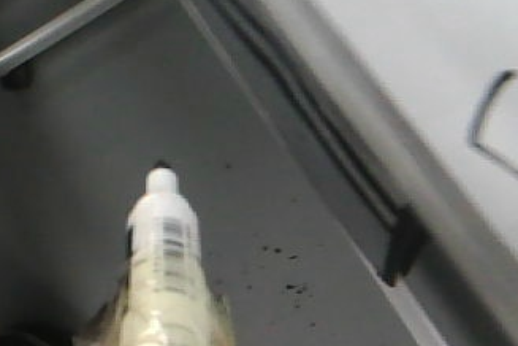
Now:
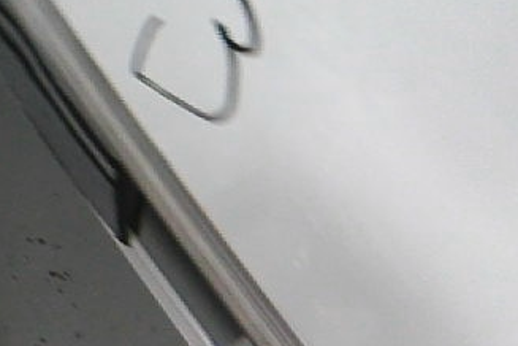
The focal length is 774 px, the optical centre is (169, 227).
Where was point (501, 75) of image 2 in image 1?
out of view
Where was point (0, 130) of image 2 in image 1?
[240, 128]
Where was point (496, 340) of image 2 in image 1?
out of view
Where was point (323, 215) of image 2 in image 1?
out of view
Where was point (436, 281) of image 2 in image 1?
out of view
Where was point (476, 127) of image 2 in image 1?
out of view
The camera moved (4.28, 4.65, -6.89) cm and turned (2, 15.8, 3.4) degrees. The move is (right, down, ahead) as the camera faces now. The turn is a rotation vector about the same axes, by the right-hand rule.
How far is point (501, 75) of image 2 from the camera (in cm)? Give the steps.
In image 1: out of view, so can't triangulate
Estimated depth ≈ 22.6 cm
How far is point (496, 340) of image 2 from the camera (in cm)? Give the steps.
In image 1: out of view, so can't triangulate
Estimated depth ≈ 25.6 cm
